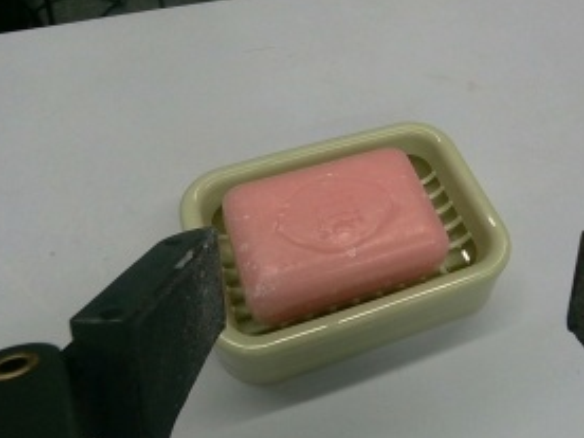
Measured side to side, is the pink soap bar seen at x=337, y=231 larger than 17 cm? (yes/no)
no

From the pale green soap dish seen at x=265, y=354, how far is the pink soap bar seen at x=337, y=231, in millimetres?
49

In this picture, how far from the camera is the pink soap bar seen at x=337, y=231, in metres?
0.166

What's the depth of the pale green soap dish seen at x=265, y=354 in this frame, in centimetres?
15.8

